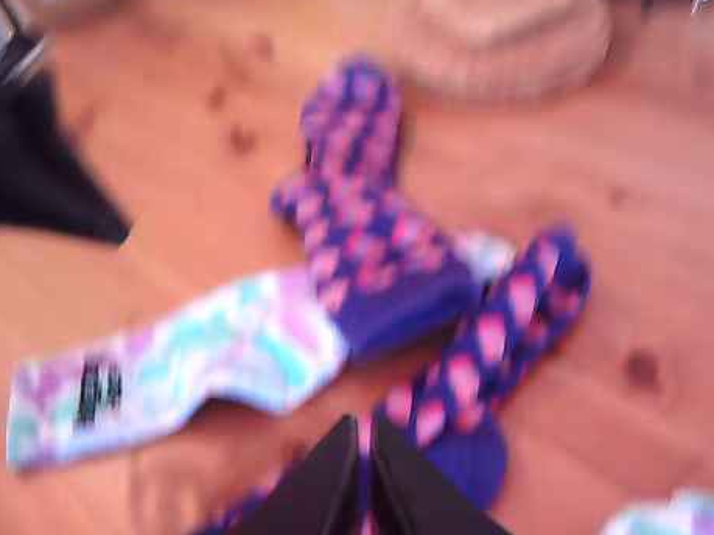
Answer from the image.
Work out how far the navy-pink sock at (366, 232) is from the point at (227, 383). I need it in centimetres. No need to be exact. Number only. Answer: 12
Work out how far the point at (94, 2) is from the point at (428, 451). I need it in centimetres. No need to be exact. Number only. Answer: 70
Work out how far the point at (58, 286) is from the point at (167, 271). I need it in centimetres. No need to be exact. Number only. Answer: 8
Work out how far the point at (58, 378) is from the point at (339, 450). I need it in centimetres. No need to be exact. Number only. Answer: 35
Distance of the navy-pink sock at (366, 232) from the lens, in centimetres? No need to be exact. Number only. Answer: 41
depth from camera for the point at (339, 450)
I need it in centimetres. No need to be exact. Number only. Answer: 11
